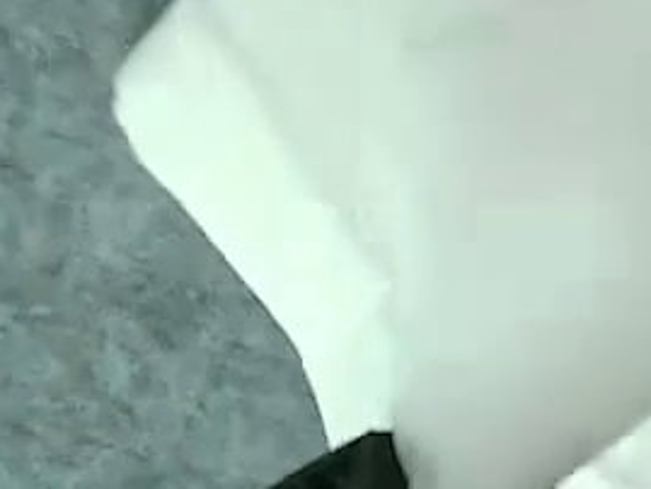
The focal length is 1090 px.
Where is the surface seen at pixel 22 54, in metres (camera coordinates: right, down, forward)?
(-0.048, -0.030, 0.185)

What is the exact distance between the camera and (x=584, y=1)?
16.0cm

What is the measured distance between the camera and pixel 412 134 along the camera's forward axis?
0.548 feet

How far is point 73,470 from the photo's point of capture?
0.208 meters

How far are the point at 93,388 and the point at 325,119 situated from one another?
6.8 centimetres

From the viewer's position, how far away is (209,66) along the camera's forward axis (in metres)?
0.181

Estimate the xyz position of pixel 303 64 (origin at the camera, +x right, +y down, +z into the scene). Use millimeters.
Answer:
(-3, -28, 171)

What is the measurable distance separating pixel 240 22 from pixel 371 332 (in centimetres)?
5.3

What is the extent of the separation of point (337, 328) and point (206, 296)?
2.5 cm

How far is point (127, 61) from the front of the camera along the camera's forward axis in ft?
0.600

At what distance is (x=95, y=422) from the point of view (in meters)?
0.204

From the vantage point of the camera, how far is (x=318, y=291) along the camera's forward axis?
0.603 ft

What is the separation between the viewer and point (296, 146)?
0.174m

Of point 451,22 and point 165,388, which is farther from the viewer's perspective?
point 165,388

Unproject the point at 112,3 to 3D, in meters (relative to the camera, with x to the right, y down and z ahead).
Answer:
(-0.033, -0.038, 0.180)

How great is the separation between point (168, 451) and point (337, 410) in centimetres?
3.3

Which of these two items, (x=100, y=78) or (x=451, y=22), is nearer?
(x=451, y=22)

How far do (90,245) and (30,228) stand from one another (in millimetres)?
10

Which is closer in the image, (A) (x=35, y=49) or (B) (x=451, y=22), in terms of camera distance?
(B) (x=451, y=22)

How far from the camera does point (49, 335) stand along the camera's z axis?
0.200 metres
